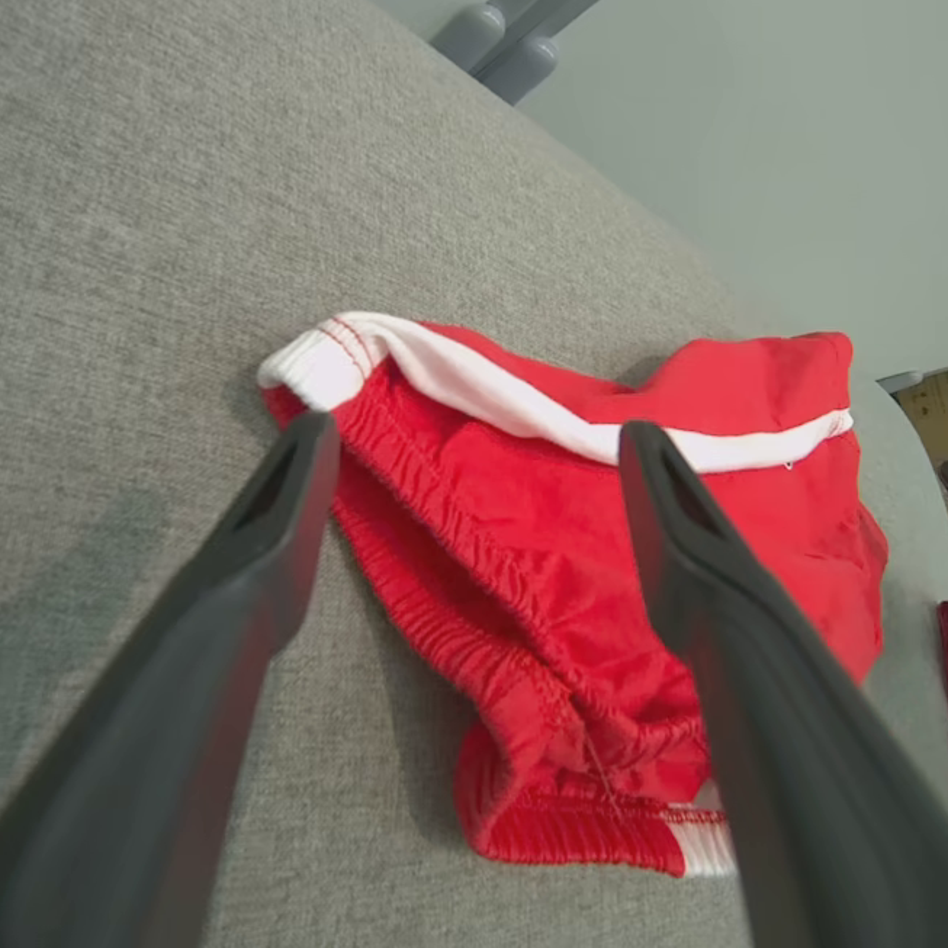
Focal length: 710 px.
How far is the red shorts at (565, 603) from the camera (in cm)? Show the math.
Real size ≈ 12.9 cm
Edge pixels: (554, 864), (576, 372)
Size in pixels = √((576 − 554)² + (864 − 372)²) = 492 px
Distance from the camera = focal length × real size ÷ size in pixels = 710 × 12.9 ÷ 492 = 18.6 cm
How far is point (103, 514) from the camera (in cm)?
12.5
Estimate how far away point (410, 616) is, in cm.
15.4
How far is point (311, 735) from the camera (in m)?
0.139
